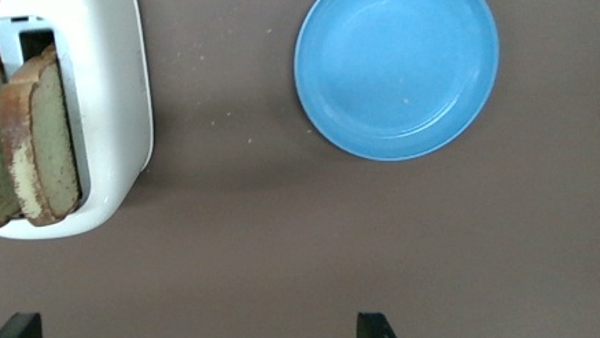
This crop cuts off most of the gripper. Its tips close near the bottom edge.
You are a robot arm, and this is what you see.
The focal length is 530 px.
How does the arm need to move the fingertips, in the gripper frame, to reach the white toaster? Estimate: 3.5 inches to the left, 3.4 inches up and 9.2 inches forward.
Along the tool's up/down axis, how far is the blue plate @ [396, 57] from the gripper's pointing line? Go 3.7 inches up.
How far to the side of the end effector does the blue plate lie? Should be 6.7 inches to the right.
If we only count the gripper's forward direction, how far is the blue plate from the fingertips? Around 14.9 inches forward.
